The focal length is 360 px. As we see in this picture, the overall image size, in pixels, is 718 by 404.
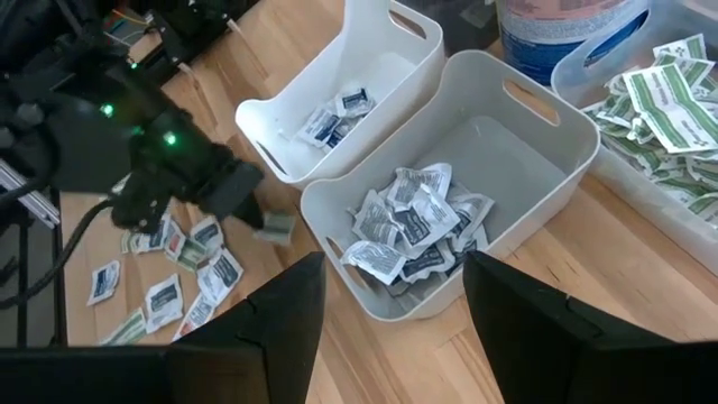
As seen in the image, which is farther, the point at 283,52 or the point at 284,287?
the point at 283,52

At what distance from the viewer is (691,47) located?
27.6cm

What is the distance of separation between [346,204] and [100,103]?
20.1 centimetres

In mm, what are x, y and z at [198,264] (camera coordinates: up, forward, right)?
(-73, 422, -196)

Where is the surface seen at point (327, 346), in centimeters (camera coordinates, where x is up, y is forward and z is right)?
(-13.1, 32.9, -3.5)

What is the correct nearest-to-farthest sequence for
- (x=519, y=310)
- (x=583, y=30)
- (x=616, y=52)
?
(x=519, y=310)
(x=583, y=30)
(x=616, y=52)

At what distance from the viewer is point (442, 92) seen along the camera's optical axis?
308 millimetres

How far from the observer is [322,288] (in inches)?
3.86

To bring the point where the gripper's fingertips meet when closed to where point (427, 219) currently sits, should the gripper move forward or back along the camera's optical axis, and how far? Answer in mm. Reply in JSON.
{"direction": "forward", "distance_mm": 197}

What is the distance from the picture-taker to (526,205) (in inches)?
11.90

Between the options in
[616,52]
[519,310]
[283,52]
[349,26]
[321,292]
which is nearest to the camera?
[519,310]

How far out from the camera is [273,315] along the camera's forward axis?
66 millimetres

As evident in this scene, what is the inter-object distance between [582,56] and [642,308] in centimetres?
18.3

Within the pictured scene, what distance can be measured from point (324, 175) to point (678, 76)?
273 millimetres

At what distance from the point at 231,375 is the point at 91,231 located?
626 millimetres

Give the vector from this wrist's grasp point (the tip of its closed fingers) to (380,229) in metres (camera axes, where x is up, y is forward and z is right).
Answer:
(-0.006, 0.218, 0.003)

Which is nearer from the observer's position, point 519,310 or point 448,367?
point 519,310

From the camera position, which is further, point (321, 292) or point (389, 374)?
point (389, 374)

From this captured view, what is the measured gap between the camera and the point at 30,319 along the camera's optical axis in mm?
513

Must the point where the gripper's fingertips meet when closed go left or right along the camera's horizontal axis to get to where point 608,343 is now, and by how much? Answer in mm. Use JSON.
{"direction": "right", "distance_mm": 27}

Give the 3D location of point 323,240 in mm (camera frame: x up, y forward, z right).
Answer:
(-30, 279, -32)

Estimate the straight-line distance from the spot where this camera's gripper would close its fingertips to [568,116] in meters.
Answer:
0.200

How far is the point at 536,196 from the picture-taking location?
11.87 inches

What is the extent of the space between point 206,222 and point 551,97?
390mm

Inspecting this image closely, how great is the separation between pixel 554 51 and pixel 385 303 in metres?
0.236

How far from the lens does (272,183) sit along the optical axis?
43.1cm

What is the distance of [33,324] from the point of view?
0.506 m
